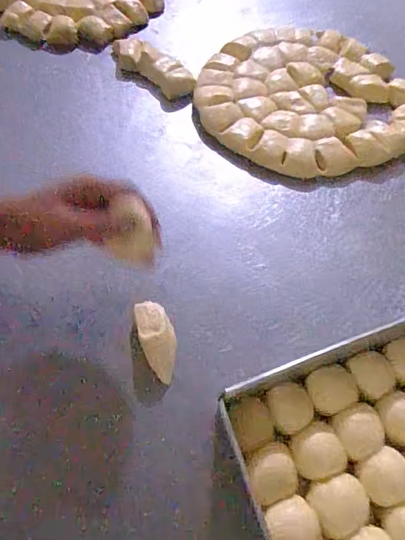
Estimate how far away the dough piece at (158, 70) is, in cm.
61.7
